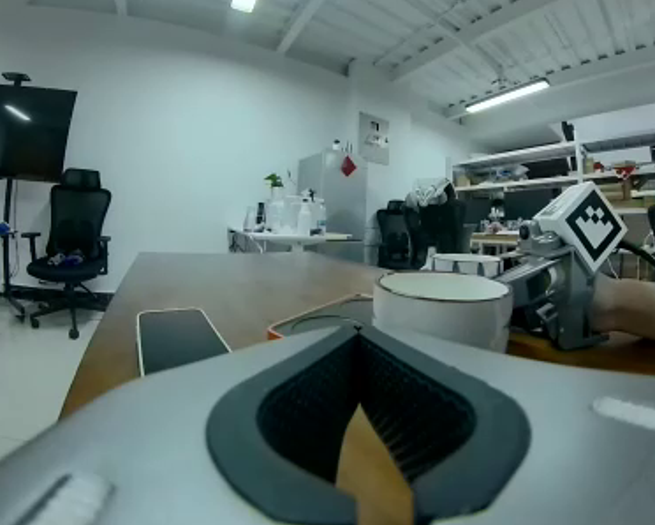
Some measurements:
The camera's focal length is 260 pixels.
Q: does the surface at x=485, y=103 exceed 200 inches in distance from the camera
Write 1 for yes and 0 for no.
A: 0
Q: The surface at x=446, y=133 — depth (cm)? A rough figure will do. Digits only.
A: 366
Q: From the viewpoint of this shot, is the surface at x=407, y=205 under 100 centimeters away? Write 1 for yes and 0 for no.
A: 0
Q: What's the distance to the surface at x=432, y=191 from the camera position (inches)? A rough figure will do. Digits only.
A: 72
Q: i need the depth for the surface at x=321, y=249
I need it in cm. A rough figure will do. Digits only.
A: 234
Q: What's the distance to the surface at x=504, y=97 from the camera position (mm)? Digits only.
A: 2447
